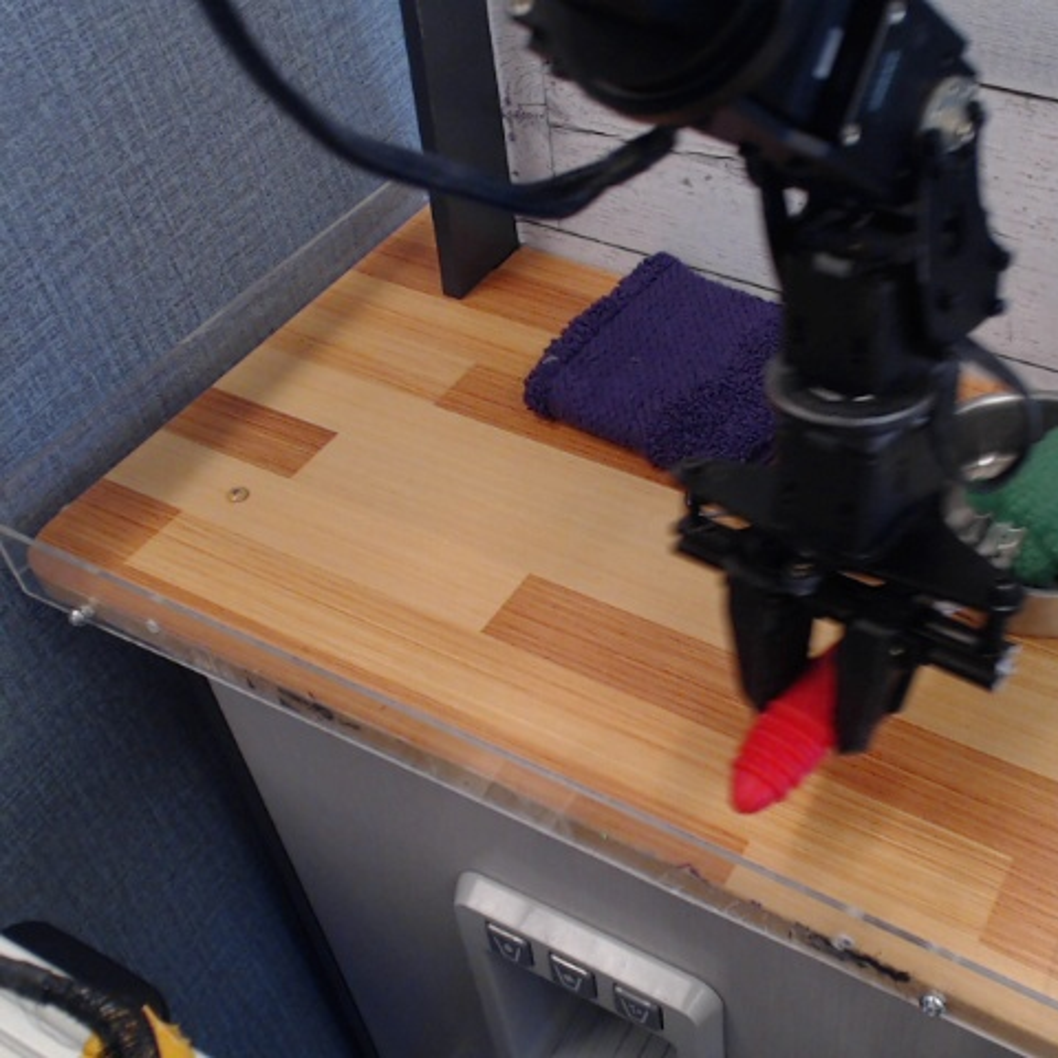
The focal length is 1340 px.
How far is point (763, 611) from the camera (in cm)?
36.1
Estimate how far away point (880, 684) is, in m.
0.348
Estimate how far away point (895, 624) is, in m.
0.337
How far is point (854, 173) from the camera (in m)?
0.256
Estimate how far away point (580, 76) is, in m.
0.214
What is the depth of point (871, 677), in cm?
34.9
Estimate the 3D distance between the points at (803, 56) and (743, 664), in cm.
19.0
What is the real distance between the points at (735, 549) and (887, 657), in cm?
5.1
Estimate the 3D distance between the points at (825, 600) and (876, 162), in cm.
13.5
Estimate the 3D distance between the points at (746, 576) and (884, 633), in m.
0.042
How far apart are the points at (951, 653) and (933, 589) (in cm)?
2.2
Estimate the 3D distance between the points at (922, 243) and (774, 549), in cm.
11.1
